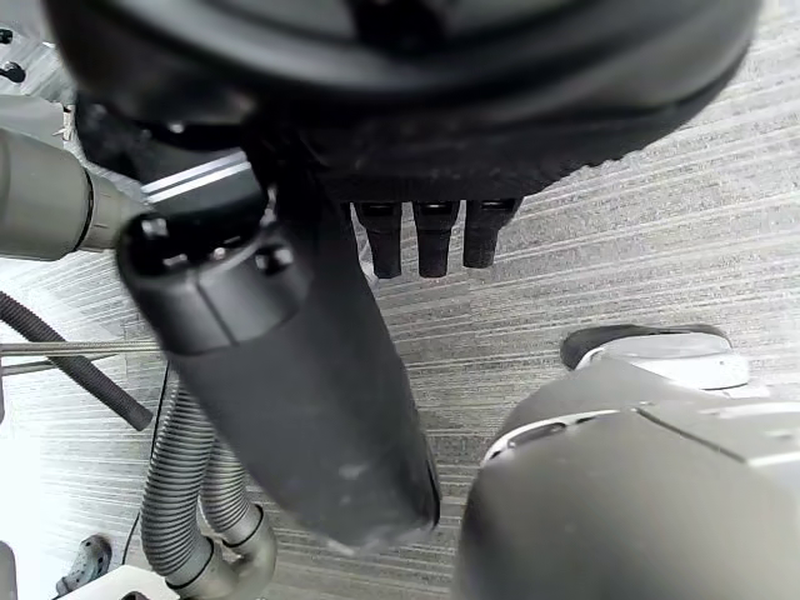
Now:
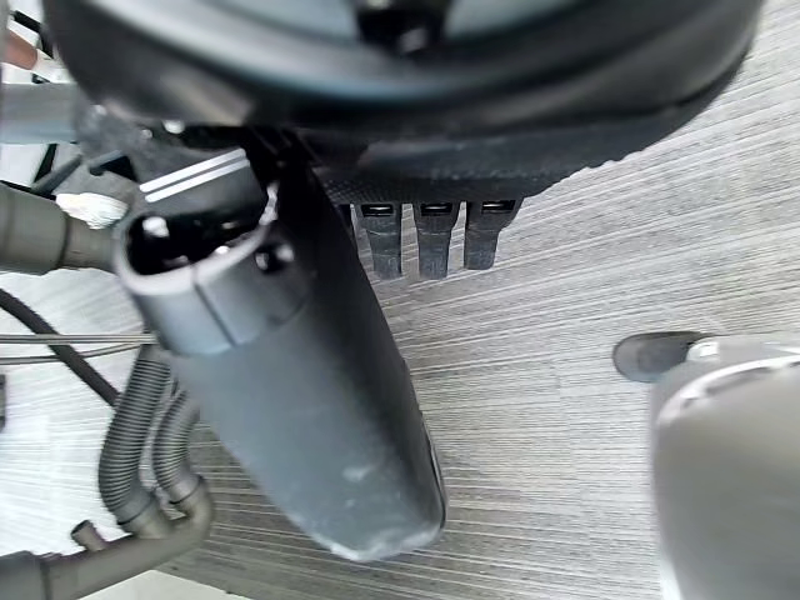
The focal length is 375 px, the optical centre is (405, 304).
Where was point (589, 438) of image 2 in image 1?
hidden
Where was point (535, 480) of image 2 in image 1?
hidden
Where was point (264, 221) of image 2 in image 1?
on the gripper
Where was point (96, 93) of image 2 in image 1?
on the gripper
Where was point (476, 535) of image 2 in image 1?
hidden
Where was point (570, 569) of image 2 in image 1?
hidden
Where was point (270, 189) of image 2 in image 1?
on the gripper
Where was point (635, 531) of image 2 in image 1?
hidden
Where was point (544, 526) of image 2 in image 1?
hidden
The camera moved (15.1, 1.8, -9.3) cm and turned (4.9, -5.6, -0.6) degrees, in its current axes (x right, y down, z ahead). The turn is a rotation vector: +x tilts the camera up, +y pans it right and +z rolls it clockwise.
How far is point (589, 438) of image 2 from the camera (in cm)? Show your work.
In image 1: hidden, so can't triangulate
Depth ~ 57.3 cm
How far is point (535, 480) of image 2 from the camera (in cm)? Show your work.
In image 1: hidden, so can't triangulate
Depth ~ 60.4 cm
